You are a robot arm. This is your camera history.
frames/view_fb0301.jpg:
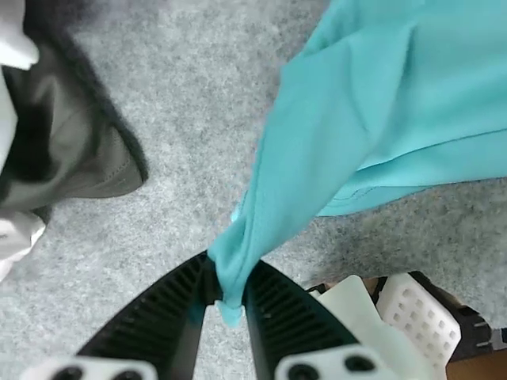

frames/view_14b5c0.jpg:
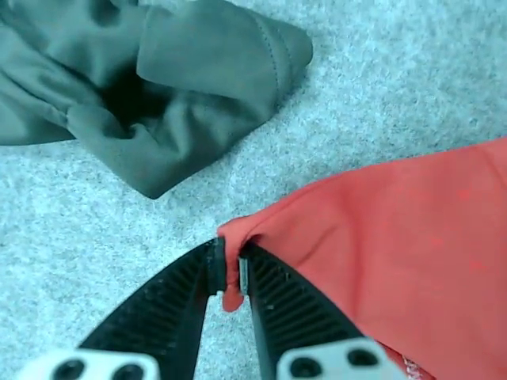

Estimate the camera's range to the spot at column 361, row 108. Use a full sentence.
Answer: The photo places the spot at column 361, row 108 at a depth of 16 centimeters.
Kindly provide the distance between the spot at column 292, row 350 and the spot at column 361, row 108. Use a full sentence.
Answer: A straight line from the spot at column 292, row 350 to the spot at column 361, row 108 would be 12 centimeters long.
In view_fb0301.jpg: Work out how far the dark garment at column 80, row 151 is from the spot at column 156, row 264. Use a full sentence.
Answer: The direct distance between the dark garment at column 80, row 151 and the spot at column 156, row 264 works out to 9 centimeters.
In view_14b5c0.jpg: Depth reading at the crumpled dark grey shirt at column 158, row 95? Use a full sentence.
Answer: The crumpled dark grey shirt at column 158, row 95 sits 15 centimeters from the camera.
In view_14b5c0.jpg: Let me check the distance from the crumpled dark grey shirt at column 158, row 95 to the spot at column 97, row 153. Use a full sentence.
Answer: The crumpled dark grey shirt at column 158, row 95 and the spot at column 97, row 153 sit about 4 centimeters from each other.
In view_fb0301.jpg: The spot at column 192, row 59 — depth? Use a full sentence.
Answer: The spot at column 192, row 59 has a depth from the camera of 19 centimeters.
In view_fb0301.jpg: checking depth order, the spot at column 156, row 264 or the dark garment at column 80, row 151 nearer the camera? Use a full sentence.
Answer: Depth-wise, of the spot at column 156, row 264 and the dark garment at column 80, row 151, the nearer is the dark garment at column 80, row 151.
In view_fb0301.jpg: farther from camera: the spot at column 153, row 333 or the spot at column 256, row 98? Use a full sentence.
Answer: Of the spot at column 153, row 333 and the spot at column 256, row 98, the one farther from the camera is the spot at column 256, row 98.
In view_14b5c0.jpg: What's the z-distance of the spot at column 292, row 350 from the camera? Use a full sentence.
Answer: The scene depth at the spot at column 292, row 350 is 8 centimeters.
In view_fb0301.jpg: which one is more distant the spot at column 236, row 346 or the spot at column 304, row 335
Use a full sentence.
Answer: Looking at the spot at column 236, row 346 and the spot at column 304, row 335, the one further back is the spot at column 236, row 346.
